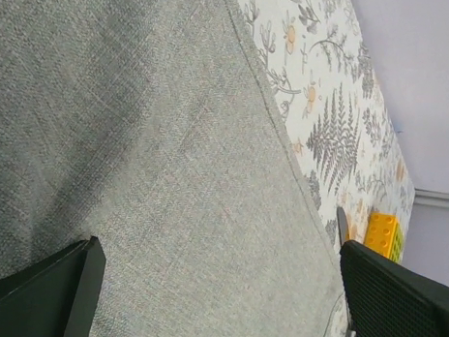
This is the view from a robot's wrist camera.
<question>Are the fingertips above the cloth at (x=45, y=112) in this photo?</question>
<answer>no</answer>
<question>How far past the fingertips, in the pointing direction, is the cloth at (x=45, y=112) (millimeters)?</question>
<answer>21 mm</answer>
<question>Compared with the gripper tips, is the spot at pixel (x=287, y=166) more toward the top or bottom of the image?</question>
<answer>top</answer>
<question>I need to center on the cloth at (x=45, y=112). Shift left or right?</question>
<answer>left</answer>
